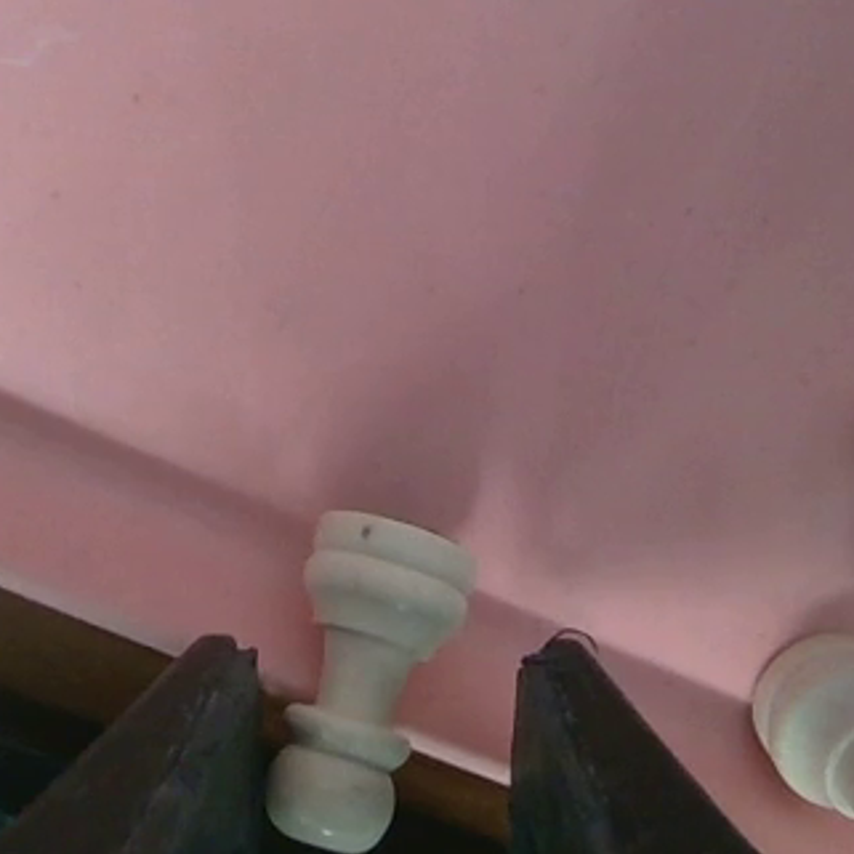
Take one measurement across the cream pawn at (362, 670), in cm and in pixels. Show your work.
Actual span: about 2.8 cm
Opposite edges: (313, 845), (404, 526)
Apparent span = sqrt((404 - 313)^2 + (845 - 526)^2) = 332 px
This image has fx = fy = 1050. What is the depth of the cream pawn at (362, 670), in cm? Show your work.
Depth = focal length * actual span / apparent span = 1050 * 2.8 / 332 = 8.9 cm
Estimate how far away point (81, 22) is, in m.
0.09
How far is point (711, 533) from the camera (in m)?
0.11
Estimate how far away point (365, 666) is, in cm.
9.1
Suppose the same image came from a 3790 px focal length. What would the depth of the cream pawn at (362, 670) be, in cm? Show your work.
Depth = focal length * actual span / apparent span = 3790 * 2.8 / 332 = 32.0 cm
